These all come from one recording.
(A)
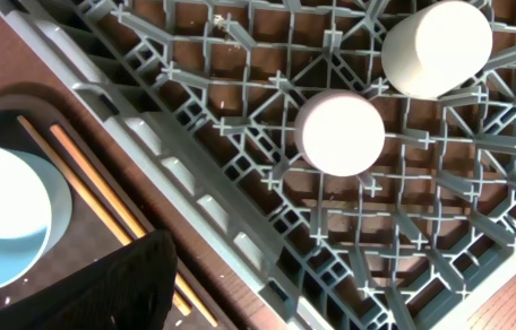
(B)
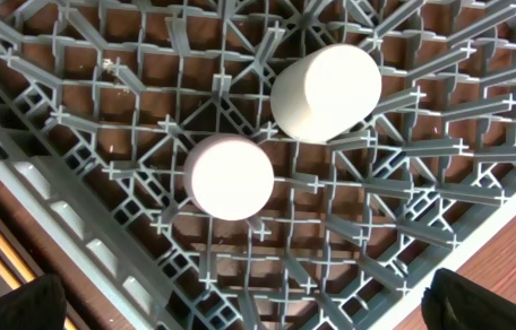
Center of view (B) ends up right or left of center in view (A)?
right
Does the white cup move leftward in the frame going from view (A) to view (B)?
yes
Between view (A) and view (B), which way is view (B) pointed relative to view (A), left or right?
right
